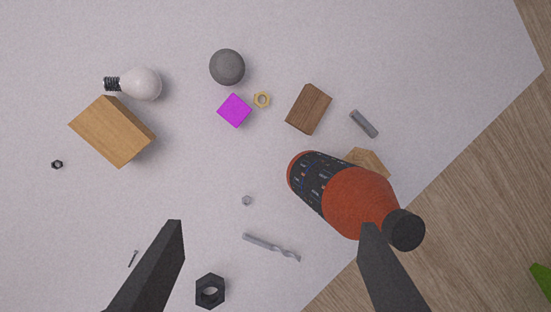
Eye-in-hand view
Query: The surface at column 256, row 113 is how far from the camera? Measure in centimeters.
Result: 38.0
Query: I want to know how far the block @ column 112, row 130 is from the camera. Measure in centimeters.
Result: 29.9
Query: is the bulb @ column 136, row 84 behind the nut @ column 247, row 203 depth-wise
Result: No.
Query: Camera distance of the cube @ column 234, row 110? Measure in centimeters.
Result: 34.2
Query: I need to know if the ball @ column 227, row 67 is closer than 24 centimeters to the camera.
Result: No.
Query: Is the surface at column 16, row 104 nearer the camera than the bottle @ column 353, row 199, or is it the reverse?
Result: bottle @ column 353, row 199
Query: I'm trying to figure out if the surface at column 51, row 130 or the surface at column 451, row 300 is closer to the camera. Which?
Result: surface at column 51, row 130
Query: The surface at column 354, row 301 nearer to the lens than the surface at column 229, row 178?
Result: No.
